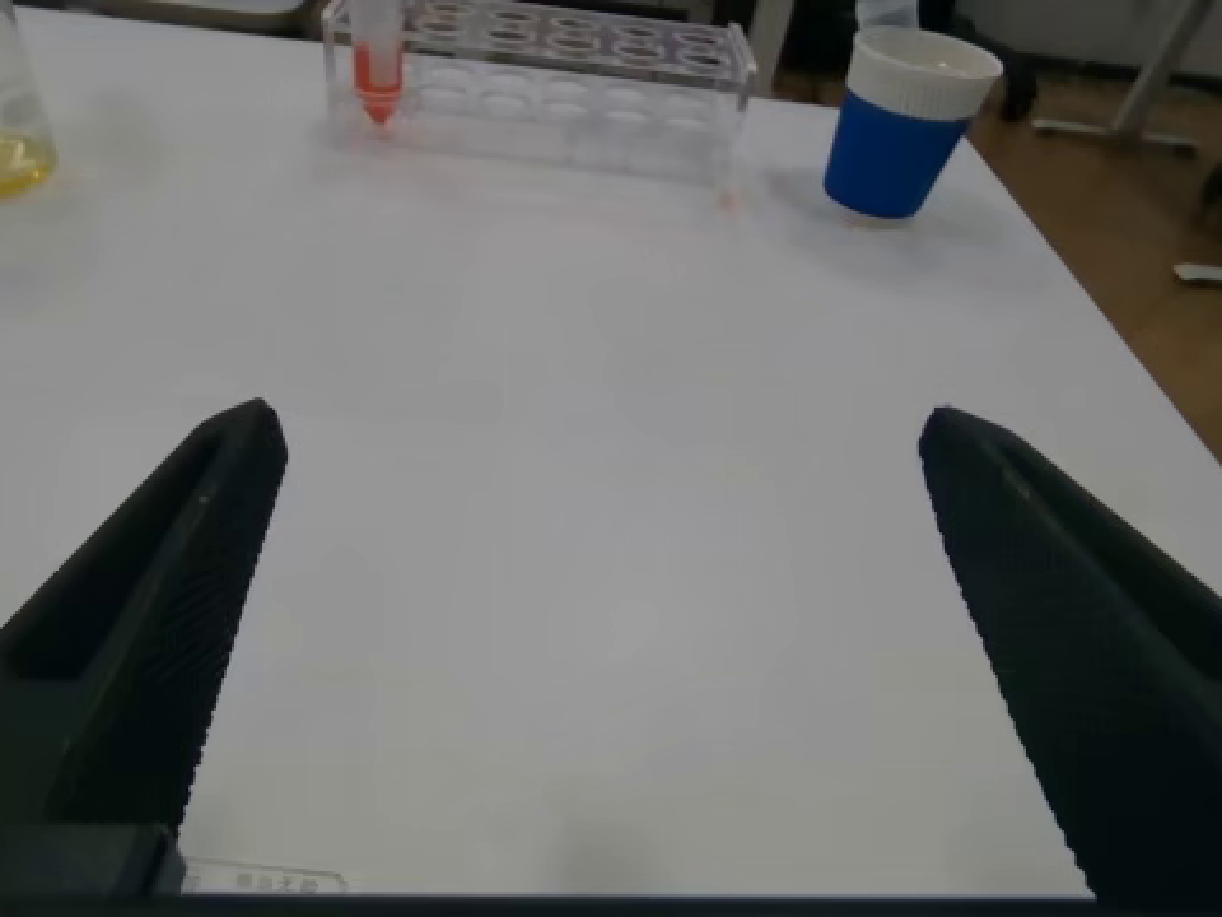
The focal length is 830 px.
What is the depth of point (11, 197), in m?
0.424
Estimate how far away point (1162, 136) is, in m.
2.767
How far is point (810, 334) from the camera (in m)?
0.401
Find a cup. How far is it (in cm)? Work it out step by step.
Position in the image: (922, 75)
Opposite edges: (841, 111), (961, 137)
Size in the image = √((961 − 841)² + (137 − 111)²) = 123 px
Actual size ≈ 6.5 cm
Distance = focal length × actual size / size in the image = 830 × 6.5 / 123 = 43.9 cm
